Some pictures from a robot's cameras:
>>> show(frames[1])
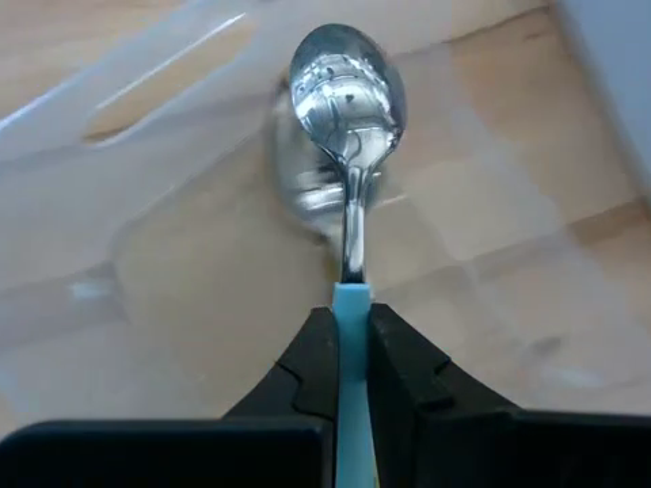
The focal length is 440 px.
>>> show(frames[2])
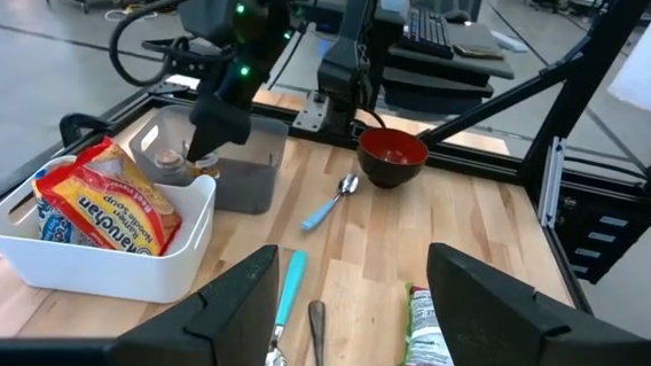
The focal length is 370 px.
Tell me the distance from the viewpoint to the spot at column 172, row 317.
About 6.4cm from the camera.
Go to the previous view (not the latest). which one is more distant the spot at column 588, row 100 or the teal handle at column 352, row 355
The spot at column 588, row 100, it's more distant.
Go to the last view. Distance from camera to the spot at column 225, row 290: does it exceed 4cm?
yep
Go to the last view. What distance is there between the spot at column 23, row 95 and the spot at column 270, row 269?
Around 315.6cm.
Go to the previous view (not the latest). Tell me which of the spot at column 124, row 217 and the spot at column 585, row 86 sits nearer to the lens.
That's the spot at column 124, row 217.
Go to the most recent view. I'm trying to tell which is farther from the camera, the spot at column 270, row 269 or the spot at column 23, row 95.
The spot at column 23, row 95 lies farther out.
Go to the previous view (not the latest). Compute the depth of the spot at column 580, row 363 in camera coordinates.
Estimated at 20.0cm.
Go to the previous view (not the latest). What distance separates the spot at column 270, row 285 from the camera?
Around 17.4cm.
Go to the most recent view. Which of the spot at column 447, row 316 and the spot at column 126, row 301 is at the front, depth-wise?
The spot at column 447, row 316, I think.
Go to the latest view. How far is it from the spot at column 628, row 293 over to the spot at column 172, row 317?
The distance is about 222.3cm.
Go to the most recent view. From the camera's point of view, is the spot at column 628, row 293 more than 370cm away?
nope
